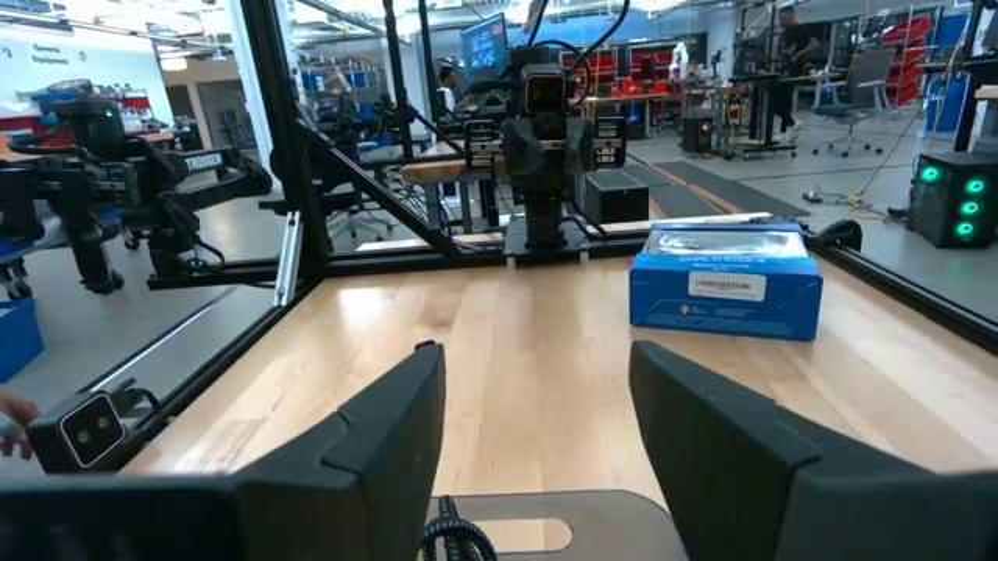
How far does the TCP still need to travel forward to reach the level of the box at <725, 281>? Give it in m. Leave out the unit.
0.348
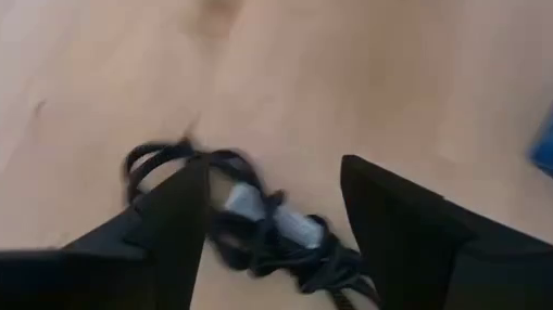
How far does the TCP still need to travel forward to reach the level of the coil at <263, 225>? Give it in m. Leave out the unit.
0.050
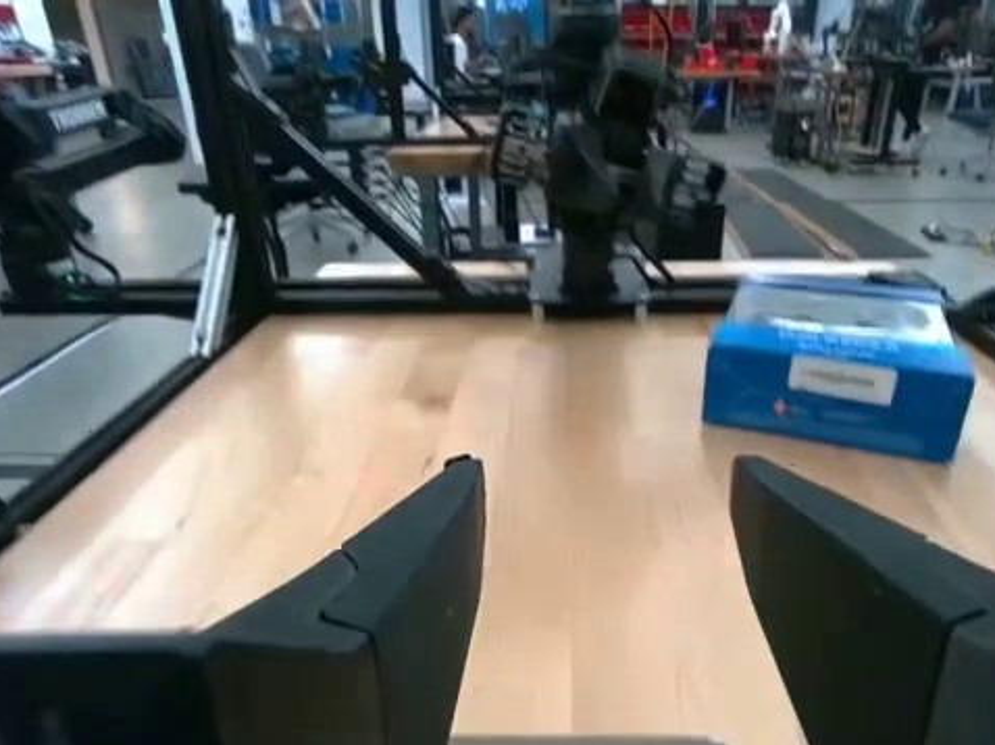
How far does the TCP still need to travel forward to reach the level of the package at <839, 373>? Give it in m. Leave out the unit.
0.328
